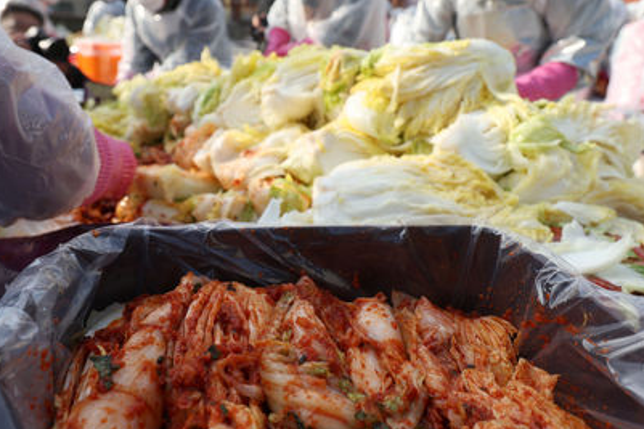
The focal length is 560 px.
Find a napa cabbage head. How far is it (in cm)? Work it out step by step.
Pixel: (407, 192)
Edges: (283, 217), (514, 198)
Size in pixels = √((514 − 283)² + (217 − 198)²) = 232 px
Real size ≈ 30.5 cm
Distance = focal length × real size ÷ size in pixels = 560 × 30.5 ÷ 232 = 73.6 cm
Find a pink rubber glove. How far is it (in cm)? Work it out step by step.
Pixel: (113, 167)
Edges: (108, 196), (116, 138)
Size in pixels = √((116 − 108)² + (196 − 138)²) = 59 px
Real size ≈ 8.7 cm
Distance = focal length × real size ÷ size in pixels = 560 × 8.7 ÷ 59 = 82.6 cm
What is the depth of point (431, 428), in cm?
50.1
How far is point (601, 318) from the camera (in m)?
0.51
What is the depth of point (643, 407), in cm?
46.6
